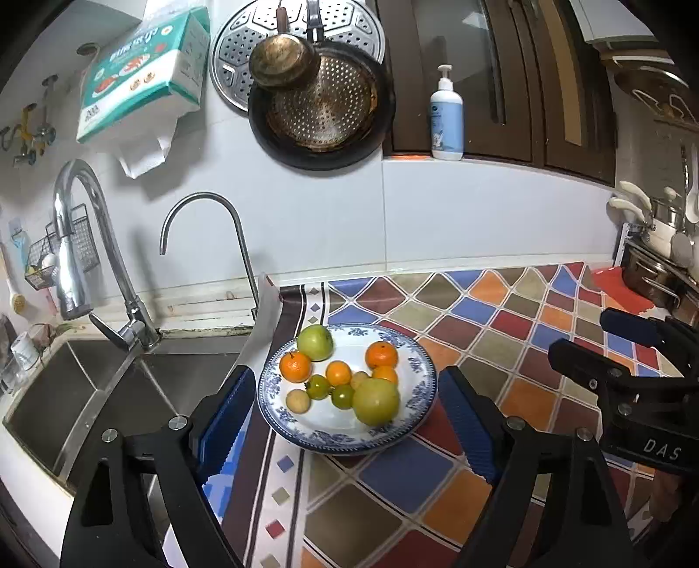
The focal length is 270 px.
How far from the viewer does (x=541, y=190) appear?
0.419m

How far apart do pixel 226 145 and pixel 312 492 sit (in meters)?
0.498

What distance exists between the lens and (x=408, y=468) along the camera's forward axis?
0.707 feet

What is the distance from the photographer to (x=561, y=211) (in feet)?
1.442

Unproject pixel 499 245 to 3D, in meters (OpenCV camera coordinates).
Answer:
(0.313, -0.105, 0.480)

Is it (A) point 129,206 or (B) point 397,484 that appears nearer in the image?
(B) point 397,484

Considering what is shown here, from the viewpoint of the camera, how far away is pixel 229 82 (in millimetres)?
306

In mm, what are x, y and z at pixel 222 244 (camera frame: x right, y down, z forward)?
(-232, -99, 456)

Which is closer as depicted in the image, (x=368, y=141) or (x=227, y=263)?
(x=368, y=141)

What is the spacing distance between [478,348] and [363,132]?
1.175ft

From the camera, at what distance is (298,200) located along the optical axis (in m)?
0.427

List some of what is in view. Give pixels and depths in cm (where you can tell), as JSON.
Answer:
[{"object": "green apple", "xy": [315, 342], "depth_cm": 33.9}, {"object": "pan", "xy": [319, 114], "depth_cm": 32.1}, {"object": "large yellow-green fruit", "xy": [376, 401], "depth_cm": 24.9}, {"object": "steel sink", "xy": [88, 393]}, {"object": "blue-patterned white plate", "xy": [420, 372], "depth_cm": 31.6}, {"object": "soap bottle", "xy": [447, 116], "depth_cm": 36.4}]

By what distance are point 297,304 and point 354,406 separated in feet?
0.874

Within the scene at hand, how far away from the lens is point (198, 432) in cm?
6.7

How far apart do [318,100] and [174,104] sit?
0.713ft

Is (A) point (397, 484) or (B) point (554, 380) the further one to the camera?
(B) point (554, 380)

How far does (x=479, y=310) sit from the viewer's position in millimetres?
436

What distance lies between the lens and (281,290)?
18.66 inches
